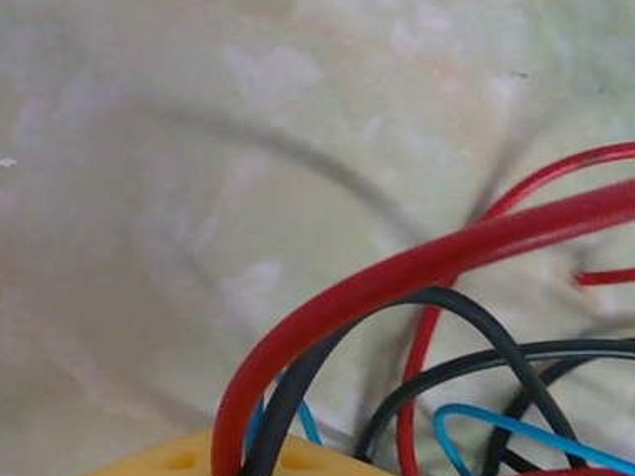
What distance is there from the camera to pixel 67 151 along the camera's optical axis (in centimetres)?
10.0

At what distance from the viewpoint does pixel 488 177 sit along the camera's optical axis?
141mm

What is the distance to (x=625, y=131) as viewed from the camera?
160 mm

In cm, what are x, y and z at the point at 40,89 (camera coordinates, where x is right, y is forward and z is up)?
(-4.3, 9.7, 2.3)

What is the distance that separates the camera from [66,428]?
102mm

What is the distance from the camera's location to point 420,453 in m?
0.136

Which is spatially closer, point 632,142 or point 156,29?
point 156,29

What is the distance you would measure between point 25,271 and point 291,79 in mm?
57

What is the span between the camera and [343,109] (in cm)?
12.4

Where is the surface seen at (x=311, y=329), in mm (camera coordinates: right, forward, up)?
(-1, 61, -8)

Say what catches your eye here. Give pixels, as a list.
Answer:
- black wire (498, 329)
- red wire (482, 246)

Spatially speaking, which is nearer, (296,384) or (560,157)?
(296,384)

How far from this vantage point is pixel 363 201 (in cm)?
12.7

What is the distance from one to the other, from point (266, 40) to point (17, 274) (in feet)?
0.191

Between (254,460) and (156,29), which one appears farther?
(156,29)

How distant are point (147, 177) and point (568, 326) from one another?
101mm

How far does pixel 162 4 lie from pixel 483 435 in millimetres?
107

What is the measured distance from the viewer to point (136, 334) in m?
0.107
